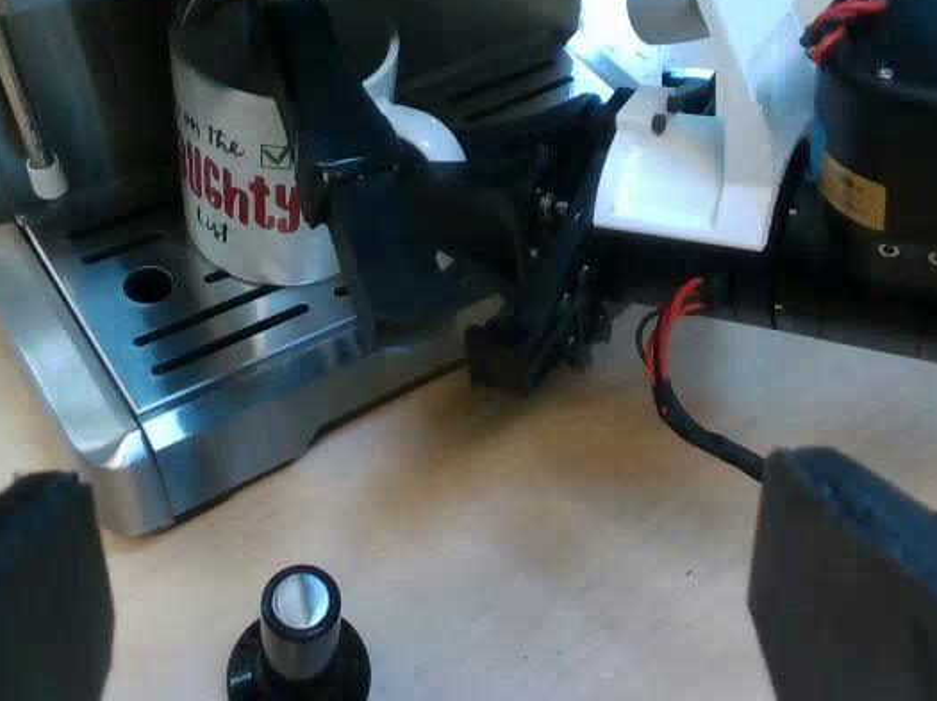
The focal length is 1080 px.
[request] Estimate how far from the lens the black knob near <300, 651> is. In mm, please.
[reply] 333 mm
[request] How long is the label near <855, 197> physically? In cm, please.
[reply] 2.0 cm
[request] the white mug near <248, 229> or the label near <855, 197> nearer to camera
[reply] the label
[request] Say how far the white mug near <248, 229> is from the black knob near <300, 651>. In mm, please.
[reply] 152 mm
